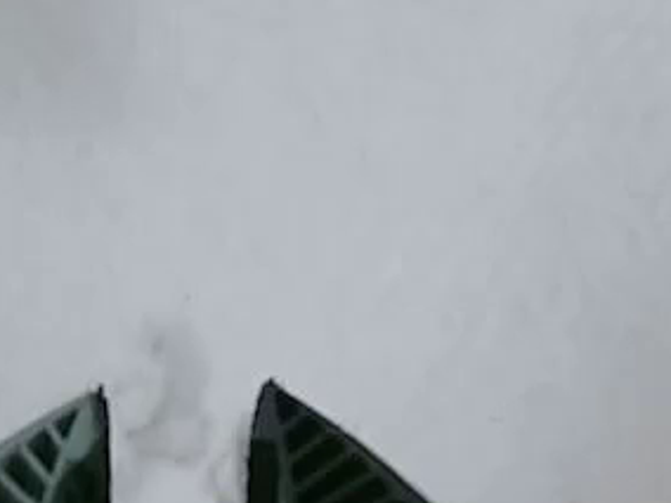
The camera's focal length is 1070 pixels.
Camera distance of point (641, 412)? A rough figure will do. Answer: Around 8 inches.
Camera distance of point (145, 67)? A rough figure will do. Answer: Around 7 inches.
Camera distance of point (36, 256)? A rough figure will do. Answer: Around 7 inches.
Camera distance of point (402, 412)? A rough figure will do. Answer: Around 8 inches.
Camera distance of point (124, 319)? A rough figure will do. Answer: Around 7 inches.
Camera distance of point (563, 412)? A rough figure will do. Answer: Around 8 inches.
